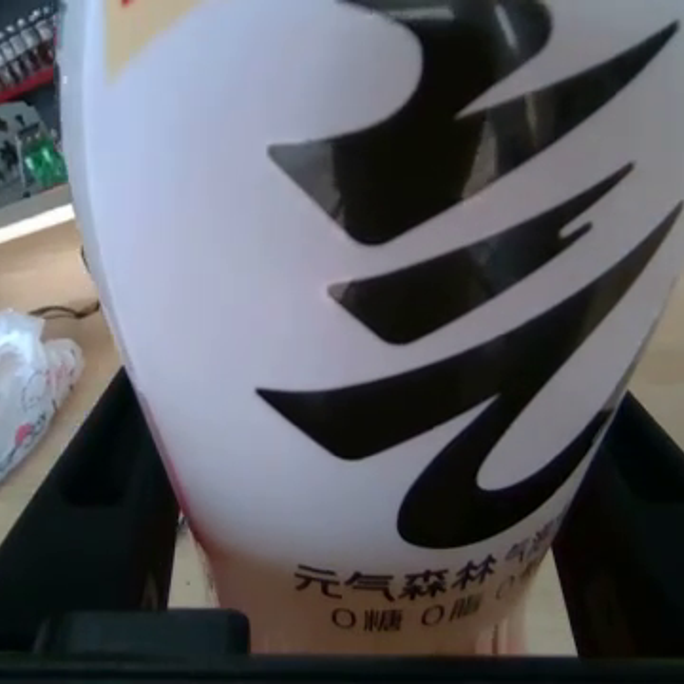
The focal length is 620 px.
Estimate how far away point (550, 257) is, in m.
0.058
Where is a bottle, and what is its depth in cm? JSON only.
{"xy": [390, 287], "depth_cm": 5.7}
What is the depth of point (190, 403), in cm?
6.9
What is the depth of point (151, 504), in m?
0.084
